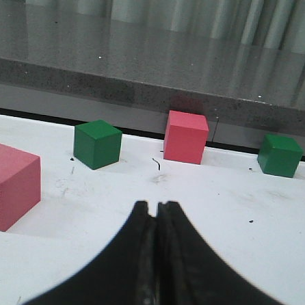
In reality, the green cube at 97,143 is 64 millimeters wide.
